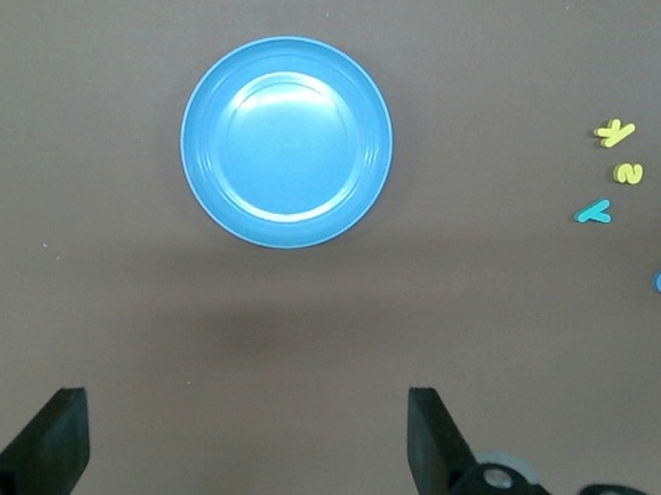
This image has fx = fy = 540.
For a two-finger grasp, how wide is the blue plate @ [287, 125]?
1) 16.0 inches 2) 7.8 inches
2) 7.8 inches
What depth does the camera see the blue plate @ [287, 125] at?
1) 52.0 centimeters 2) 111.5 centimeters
1) 52.0 centimeters
